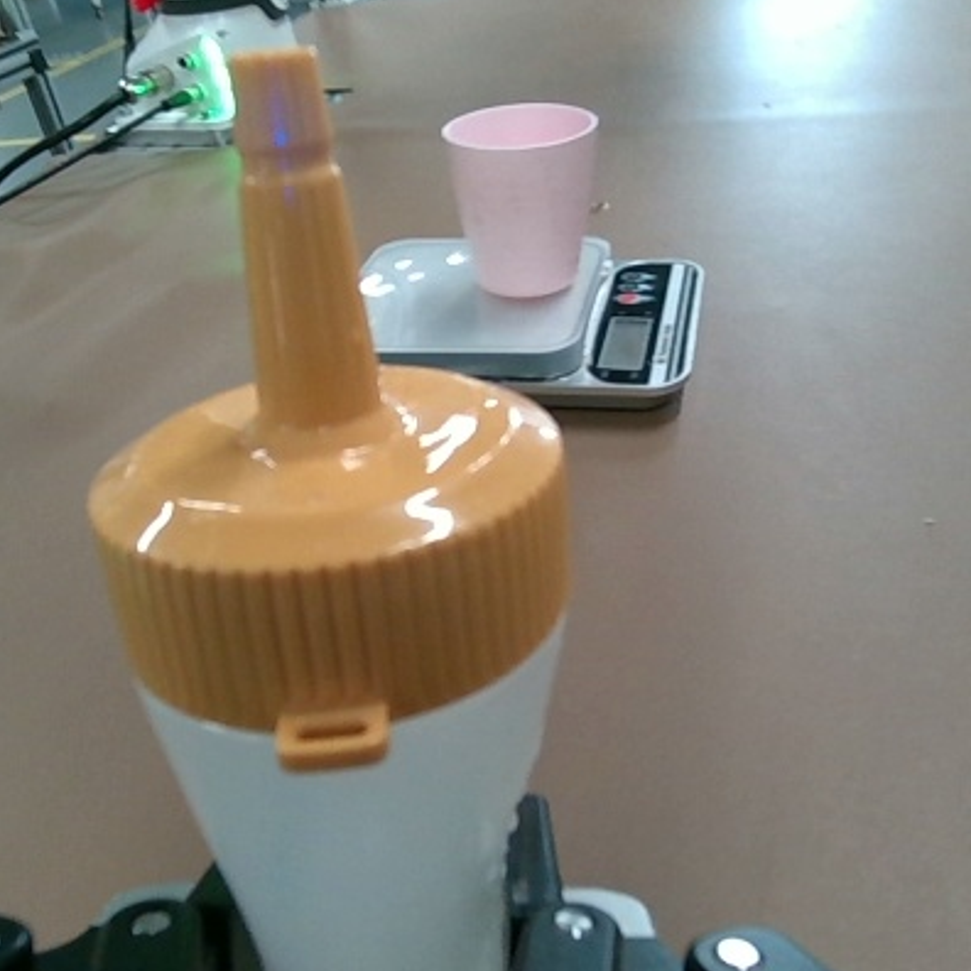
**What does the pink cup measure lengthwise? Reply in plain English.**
Approximately 10.1 cm.

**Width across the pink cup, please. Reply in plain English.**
6.7 cm

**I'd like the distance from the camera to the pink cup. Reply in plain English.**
Its depth is about 44.4 cm.

